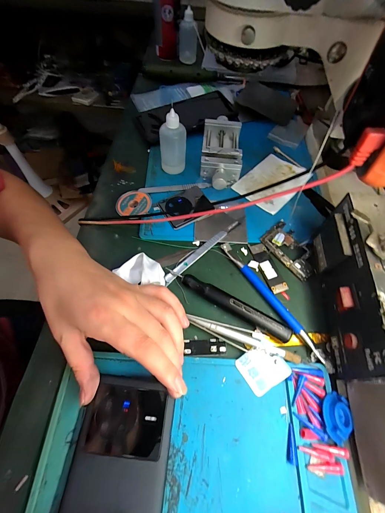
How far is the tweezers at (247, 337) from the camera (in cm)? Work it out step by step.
Opposite edges: (196, 327), (299, 355)
Actual size across the view ≈ 10.6 cm
Size in the image = √((299 − 196)² + (355 − 327)²) = 107 px
Focal length ≈ 240 px
Distance = focal length × actual size ÷ size in the image = 240 × 10.6 ÷ 107 = 23.8 cm
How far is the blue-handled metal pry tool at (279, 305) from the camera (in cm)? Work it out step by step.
Opposite edges: (222, 244), (325, 360)
Actual size across the view ≈ 17.0 cm
Size in the image = √((325 − 222)² + (360 − 244)²) = 155 px
Distance = focal length × actual size ÷ size in the image = 240 × 17.0 ÷ 155 = 26.3 cm
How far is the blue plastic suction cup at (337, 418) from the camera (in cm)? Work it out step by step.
Opposite edges: (330, 392), (343, 444)
Actual size across the view ≈ 4.6 cm
Size in the image = √((343 − 330)² + (444 − 392)²) = 54 px
Distance = focal length × actual size ÷ size in the image = 240 × 4.6 ÷ 54 = 20.4 cm
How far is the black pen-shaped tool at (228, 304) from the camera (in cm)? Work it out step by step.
Opposite edges: (180, 276), (290, 337)
Actual size across the view ≈ 13.4 cm
Size in the image = √((290 − 180)² + (337 − 276)²) = 126 px
Distance = focal length × actual size ÷ size in the image = 240 × 13.4 ÷ 126 = 25.5 cm
